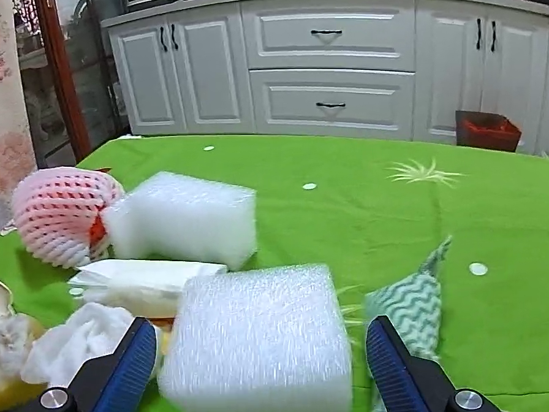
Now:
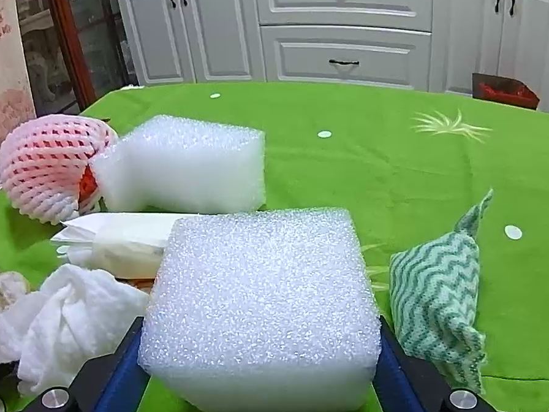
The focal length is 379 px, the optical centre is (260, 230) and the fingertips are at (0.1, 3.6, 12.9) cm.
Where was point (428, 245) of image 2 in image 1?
[394, 285]
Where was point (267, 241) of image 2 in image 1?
[261, 293]
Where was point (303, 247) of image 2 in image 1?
[290, 297]
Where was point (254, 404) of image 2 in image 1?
out of view
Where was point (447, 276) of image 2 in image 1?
[409, 310]
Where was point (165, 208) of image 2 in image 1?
[168, 256]
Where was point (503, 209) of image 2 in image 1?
[471, 249]
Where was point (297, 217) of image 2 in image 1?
[285, 273]
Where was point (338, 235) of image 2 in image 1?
[318, 286]
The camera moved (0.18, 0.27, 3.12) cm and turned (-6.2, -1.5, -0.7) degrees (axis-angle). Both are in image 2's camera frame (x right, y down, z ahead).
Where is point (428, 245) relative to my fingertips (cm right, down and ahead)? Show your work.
Match in image 1: (394, 285)
Lens distortion: too large to triangulate
Depth ≈ 14.1 cm
Right of the camera ≈ 6.7 cm
Down from the camera ≈ 0.6 cm
From the fingertips = (right, down, depth) - fingertips = (6.7, 0.6, 14.1) - (0.1, 3.6, 12.9) = (6.6, -3.0, 1.2) cm
Between the fingers? no
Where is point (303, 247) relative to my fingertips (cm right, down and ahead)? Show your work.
Match in image 1: (290, 297)
Lens distortion: small
Without the rotation = (290, 297) rotated by (6.2, 1.5, 0.7) degrees = (299, 256)
Disparity in y = 256 - 247 = 9 px, too small to triangulate
Depth ≈ 12.2 cm
Right of the camera = (x - centre x) × depth / focal length = (303 - 260) × 12.2 / 379 = 1.4 cm
Down from the camera = (y - centre y) × depth / focal length = (247 - 230) × 12.2 / 379 = 0.5 cm
From the fingertips = (right, down, depth) - fingertips = (1.4, 0.5, 12.2) - (0.1, 3.6, 12.9) = (1.3, -3.1, -0.7) cm
Between the fingers? no
